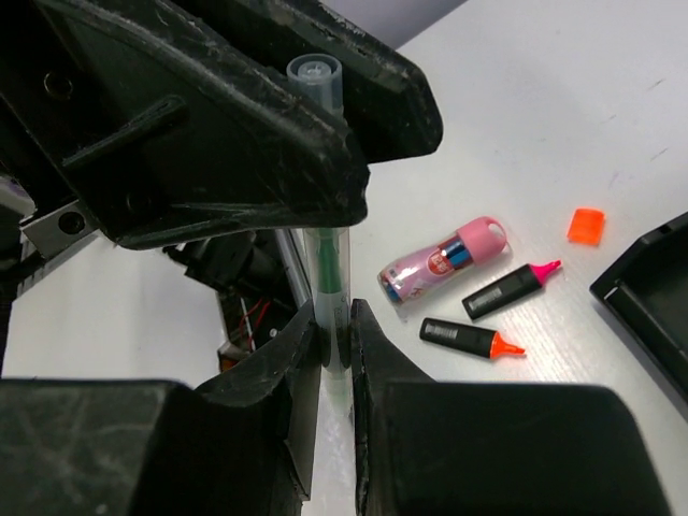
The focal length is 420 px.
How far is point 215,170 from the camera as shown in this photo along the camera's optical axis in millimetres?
83

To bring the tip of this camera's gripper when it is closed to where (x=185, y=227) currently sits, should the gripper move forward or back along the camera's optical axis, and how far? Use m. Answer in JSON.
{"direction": "back", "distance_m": 0.048}

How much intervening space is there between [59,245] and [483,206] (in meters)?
0.417

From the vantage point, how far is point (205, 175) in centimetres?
8.7

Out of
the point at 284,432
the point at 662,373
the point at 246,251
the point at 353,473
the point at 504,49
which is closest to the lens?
the point at 284,432

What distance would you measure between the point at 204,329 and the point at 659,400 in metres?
0.506

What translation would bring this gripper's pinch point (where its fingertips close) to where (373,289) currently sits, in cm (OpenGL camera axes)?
(2.9, -2.0, -33.2)

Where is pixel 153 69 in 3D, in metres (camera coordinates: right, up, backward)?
(-0.036, 0.033, -0.075)

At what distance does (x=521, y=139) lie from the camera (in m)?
0.477

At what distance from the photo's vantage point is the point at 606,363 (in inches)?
13.84

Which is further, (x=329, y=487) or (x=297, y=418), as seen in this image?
(x=329, y=487)

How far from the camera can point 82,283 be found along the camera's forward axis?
0.755 metres

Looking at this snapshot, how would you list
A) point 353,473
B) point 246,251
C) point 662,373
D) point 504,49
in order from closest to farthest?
point 662,373 < point 353,473 < point 246,251 < point 504,49

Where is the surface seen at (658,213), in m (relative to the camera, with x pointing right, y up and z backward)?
(0.279, 0.038, -0.382)

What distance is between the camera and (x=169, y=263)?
2.178ft

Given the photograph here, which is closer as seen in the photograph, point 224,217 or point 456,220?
point 224,217

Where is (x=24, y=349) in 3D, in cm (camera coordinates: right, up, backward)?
(-59.7, -17.2, -75.6)

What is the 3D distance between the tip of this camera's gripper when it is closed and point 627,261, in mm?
274

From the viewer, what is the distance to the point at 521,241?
0.428 meters

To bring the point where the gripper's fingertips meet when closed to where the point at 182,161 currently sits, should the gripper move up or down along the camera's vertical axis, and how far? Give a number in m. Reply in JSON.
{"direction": "up", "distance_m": 0.039}

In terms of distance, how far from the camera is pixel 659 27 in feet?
1.503

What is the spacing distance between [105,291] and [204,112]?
75.5cm

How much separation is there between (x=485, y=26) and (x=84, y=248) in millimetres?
790

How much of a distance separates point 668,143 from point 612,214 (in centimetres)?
9.0

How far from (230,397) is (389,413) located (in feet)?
0.126

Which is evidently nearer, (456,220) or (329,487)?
(329,487)

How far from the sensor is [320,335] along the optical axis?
126 mm
